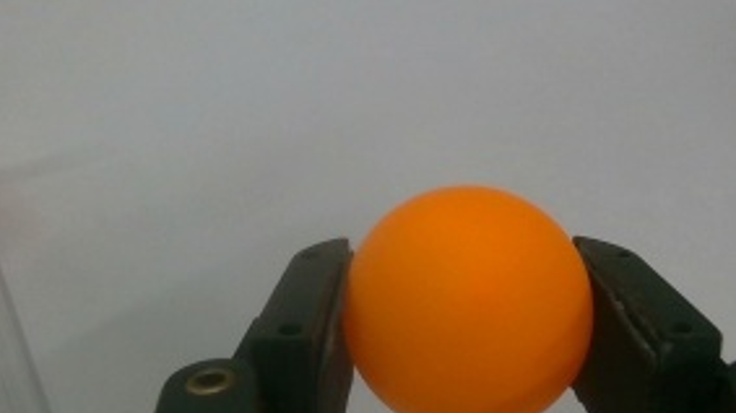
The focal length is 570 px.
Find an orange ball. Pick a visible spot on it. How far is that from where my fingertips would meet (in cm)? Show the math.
Where the fingertips would meet: pixel (454, 286), depth ≈ 11.4 cm
Orange ball: pixel (469, 302), depth ≈ 6.7 cm
Forward = object depth − fingertip depth = 6.7 − 11.4 = -4.7 cm
Right of the fingertips ≈ -0.2 cm
Down from the fingertips ≈ -0.1 cm
Distance = √(forward² + right² + down²) = √((-4.7)² + (-0.2)² + (-0.1)²) = 4.7 cm
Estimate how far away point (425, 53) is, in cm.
27.5
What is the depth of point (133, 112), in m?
0.224
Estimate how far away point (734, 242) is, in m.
0.235
